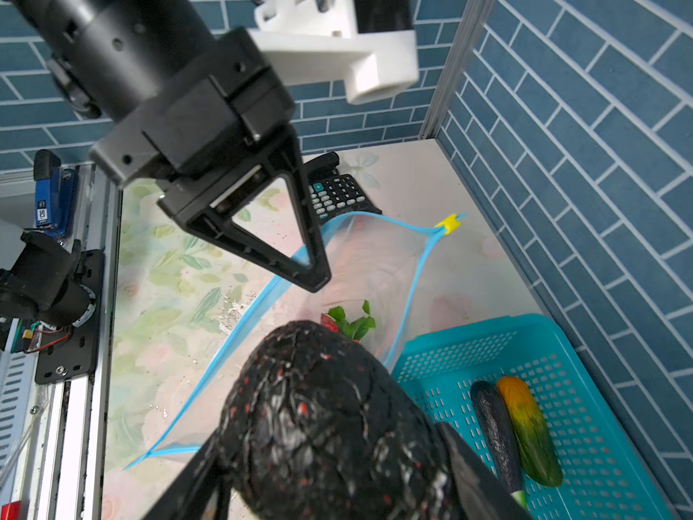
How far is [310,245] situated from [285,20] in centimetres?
9.9

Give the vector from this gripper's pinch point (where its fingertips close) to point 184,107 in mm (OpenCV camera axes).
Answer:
(-46, -101, 2)

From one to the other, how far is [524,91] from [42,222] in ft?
2.772

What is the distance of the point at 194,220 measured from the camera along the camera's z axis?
127 millimetres

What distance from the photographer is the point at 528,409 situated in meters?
0.409

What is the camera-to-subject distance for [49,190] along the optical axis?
0.470 m

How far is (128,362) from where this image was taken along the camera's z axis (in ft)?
1.327

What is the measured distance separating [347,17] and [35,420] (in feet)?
1.808

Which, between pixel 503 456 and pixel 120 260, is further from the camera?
pixel 120 260

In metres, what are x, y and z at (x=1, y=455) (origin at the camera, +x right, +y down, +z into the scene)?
(-0.435, 0.228, 0.330)

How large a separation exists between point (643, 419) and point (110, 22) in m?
0.694

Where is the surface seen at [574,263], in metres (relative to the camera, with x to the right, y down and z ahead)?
(0.378, 0.006, 0.516)

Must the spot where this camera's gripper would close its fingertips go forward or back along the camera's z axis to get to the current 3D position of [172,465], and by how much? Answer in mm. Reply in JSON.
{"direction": "forward", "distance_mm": 261}

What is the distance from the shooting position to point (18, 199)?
51.5 centimetres

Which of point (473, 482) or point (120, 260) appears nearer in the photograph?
point (473, 482)

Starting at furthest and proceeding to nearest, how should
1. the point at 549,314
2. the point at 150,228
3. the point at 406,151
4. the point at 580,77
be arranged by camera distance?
the point at 406,151 > the point at 549,314 > the point at 150,228 > the point at 580,77

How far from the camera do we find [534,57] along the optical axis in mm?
523

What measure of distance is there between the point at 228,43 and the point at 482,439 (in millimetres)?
507

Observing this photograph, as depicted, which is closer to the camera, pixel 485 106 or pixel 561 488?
pixel 561 488

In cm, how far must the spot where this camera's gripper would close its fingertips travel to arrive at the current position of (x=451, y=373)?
42.4

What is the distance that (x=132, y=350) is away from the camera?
16.27 inches

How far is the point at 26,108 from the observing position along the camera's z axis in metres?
0.467

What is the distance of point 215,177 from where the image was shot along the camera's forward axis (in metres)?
0.122

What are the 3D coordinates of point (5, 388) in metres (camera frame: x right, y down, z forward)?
(-0.469, 0.163, 0.365)

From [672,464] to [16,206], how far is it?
113.0 cm

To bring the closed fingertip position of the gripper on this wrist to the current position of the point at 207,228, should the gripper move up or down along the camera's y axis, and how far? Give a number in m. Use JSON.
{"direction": "up", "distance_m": 0.067}

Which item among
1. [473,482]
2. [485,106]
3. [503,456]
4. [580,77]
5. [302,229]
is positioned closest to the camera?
[473,482]
